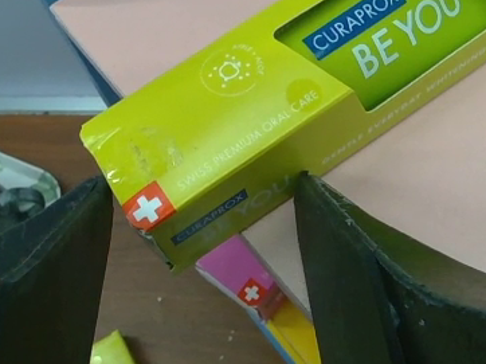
Hey, is the carton located at x=207, y=147 within 4 cm of your fingertips right now? Return JSON.

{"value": true}

